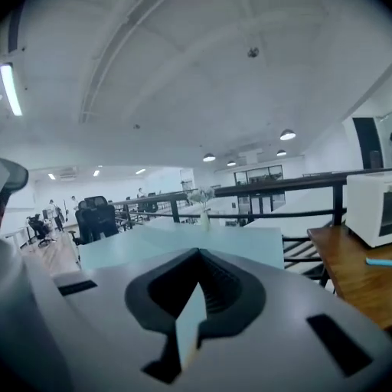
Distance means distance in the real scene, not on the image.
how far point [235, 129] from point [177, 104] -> around 7.7ft
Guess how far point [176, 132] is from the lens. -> around 12.9ft
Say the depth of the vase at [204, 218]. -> around 2.5ft
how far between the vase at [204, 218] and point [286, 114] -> around 14.8ft
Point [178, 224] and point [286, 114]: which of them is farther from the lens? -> point [286, 114]
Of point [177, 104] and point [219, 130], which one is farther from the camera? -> point [219, 130]
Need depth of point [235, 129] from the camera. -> around 12.6ft
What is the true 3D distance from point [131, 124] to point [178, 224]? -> around 11.9ft
